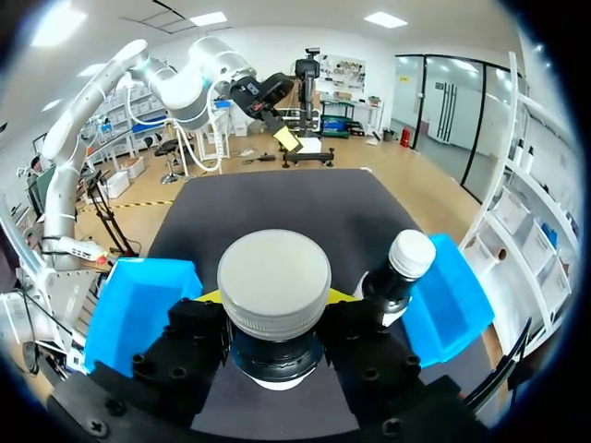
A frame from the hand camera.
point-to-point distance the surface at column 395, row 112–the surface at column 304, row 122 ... 316 centimetres.
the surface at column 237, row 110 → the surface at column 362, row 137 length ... 271 centimetres.
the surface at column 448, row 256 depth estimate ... 30 centimetres.
